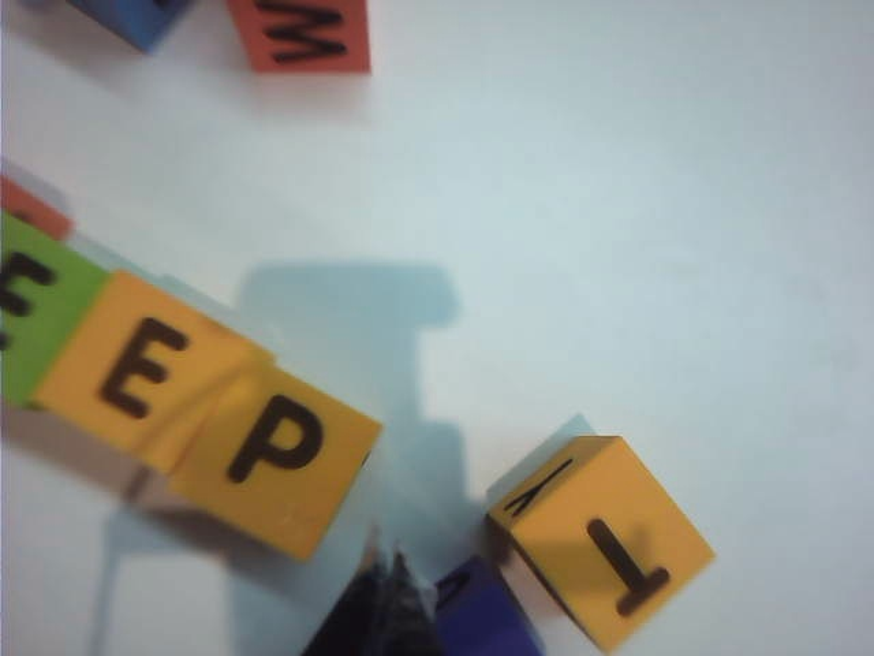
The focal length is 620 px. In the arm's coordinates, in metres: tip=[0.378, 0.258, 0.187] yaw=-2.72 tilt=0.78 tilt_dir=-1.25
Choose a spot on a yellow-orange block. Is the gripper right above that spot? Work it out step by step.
Yellow-orange block: pixel (144, 368)
Spot straight below the gripper: (389, 507)
Error right in the picture ≈ -0.081 m
Error up in the picture ≈ 0.045 m
Picture right, in the arm's axes = (cos(yaw), sin(yaw)) = (cos(-2.72), sin(-2.72)) = (-0.912, -0.409)
Picture up, in the arm's axes = (-sin(yaw), cos(yaw)) = (0.409, -0.912)
Move = error right × picture right + error up × picture up = -0.081 × (-0.912, -0.409) + 0.045 × (0.409, -0.912) = (0.092, -0.008) m
New position = tip + move = (0.378, 0.258) + (0.092, -0.008) = (0.470, 0.250) m
Distance to move = √(0.092² + (-0.008)²) = 0.092 m
Lined up (within 0.02 m)? 0.092 ≥ 0.02, so no
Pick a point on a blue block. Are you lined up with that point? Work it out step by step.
Blue block: pixel (481, 622)
Spot straight below the gripper: (389, 507)
Error right in the picture ≈ 0.030 m
Error up in the picture ≈ -0.032 m
Picture right, in the arm's axes = (cos(yaw), sin(yaw)) = (cos(-2.72), sin(-2.72)) = (-0.912, -0.409)
Picture up, in the arm's axes = (-sin(yaw), cos(yaw)) = (0.409, -0.912)
Move = error right × picture right + error up × picture up = 0.030 × (-0.912, -0.409) + (-0.032) × (0.409, -0.912) = (-0.040, 0.017) m
New position = tip + move = (0.378, 0.258) + (-0.040, 0.017) = (0.338, 0.275) m
Distance to move = √((-0.040)² + 0.017²) = 0.043 m
Lined up (within 0.02 m)? 0.043 ≥ 0.02, so no
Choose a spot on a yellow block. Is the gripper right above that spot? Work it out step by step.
Yellow block: pixel (593, 522)
Spot straight below the gripper: (389, 507)
Error right in the picture ≈ 0.068 m
Error up in the picture ≈ -0.001 m
Picture right, in the arm's axes = (cos(yaw), sin(yaw)) = (cos(-2.72), sin(-2.72)) = (-0.912, -0.409)
Picture up, in the arm's axes = (-sin(yaw), cos(yaw)) = (0.409, -0.912)
Move = error right × picture right + error up × picture up = 0.068 × (-0.912, -0.409) + (-0.001) × (0.409, -0.912) = (-0.062, -0.027) m
New position = tip + move = (0.378, 0.258) + (-0.062, -0.027) = (0.316, 0.231) m
Distance to move = √((-0.062)² + (-0.027)²) = 0.068 m
Lined up (within 0.02 m)? 0.068 ≥ 0.02, so no
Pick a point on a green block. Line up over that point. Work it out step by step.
Green block: pixel (49, 286)
Spot straight below the gripper: (389, 507)
Error right in the picture ≈ -0.111 m
Error up in the picture ≈ 0.071 m
Picture right, in the arm's axes = (cos(yaw), sin(yaw)) = (cos(-2.72), sin(-2.72)) = (-0.912, -0.409)
Picture up, in the arm's axes = (-sin(yaw), cos(yaw)) = (0.409, -0.912)
Move = error right × picture right + error up × picture up = -0.111 × (-0.912, -0.409) + 0.071 × (0.409, -0.912) = (0.130, -0.019) m
New position = tip + move = (0.378, 0.258) + (0.130, -0.019) = (0.508, 0.239) m
Distance to move = √(0.130² + (-0.019)²) = 0.131 m
Already lined up (within 0.02 m)? 0.131 ≥ 0.02, so no
